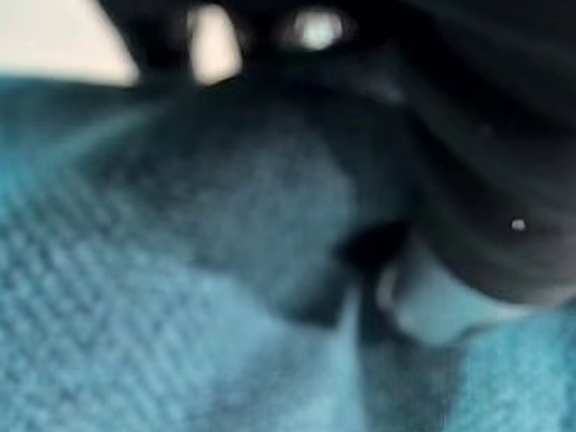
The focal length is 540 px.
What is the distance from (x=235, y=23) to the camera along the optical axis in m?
0.106

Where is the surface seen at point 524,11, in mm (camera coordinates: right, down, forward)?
(25, -21, 57)

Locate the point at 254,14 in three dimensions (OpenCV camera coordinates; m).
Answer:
(-0.005, -0.034, 0.098)

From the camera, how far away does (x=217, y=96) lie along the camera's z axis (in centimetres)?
10.2

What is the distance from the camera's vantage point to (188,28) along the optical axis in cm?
11.2

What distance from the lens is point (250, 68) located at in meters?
0.106

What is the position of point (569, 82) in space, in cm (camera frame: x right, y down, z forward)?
(3.0, -1.4, 5.7)

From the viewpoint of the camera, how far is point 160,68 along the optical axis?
0.374 feet

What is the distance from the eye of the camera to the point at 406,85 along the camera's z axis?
72mm

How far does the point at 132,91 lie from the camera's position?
0.101 meters

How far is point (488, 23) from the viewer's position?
6.0 centimetres

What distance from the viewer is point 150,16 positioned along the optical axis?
0.108 meters
